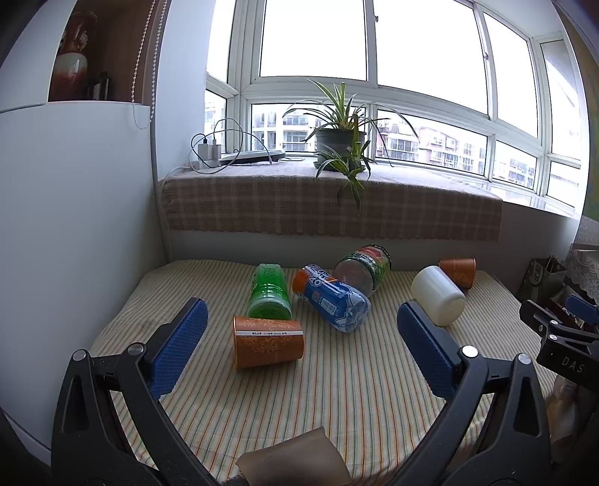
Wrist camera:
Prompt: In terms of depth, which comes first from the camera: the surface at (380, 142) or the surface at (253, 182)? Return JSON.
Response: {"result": "surface at (253, 182)"}

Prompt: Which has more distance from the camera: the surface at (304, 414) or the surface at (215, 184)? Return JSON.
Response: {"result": "surface at (215, 184)"}

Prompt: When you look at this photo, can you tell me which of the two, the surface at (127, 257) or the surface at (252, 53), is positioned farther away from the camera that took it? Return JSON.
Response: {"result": "surface at (252, 53)"}

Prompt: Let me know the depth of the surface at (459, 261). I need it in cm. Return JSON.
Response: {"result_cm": 41.4}

